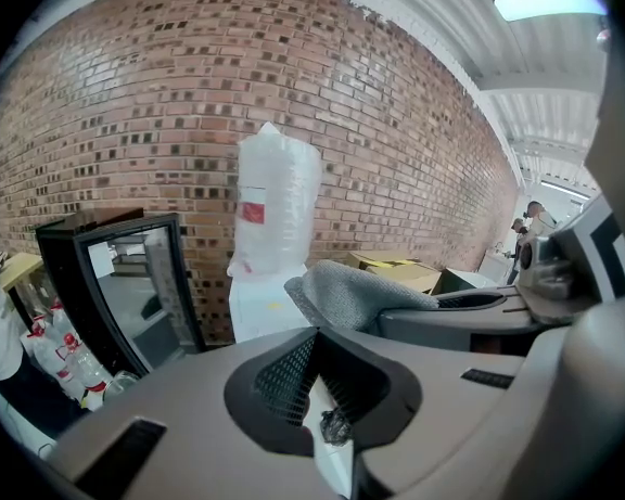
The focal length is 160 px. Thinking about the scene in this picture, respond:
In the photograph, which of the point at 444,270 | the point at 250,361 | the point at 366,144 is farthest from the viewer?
the point at 444,270

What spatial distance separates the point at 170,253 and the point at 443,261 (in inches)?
82.29

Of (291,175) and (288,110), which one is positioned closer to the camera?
(291,175)

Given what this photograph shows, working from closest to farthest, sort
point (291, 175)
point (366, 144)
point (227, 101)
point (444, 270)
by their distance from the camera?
point (291, 175) < point (227, 101) < point (366, 144) < point (444, 270)

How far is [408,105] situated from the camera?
645 mm

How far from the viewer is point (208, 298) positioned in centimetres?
80.2

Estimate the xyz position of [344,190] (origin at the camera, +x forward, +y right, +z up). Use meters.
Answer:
(0.768, 0.158, 0.297)

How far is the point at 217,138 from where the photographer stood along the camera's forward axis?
508mm

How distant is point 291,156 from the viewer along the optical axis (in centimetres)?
36.2

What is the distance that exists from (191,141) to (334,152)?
608 millimetres

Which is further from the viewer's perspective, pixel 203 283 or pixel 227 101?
pixel 203 283

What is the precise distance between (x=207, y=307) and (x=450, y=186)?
1921mm

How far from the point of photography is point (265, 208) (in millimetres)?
415

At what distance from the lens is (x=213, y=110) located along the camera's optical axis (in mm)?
451

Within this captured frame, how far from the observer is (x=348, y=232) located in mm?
882

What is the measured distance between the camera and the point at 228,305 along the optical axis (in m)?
0.851

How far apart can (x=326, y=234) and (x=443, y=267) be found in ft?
4.859

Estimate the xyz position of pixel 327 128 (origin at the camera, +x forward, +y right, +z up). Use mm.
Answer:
(612, 60, 536)

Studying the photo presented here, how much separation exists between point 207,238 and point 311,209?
0.511 meters

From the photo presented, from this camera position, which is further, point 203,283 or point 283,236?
point 203,283

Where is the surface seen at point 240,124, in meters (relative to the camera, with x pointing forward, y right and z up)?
(0.510, -0.288, 0.487)

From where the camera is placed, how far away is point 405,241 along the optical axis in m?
1.069

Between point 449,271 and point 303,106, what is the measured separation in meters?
1.975
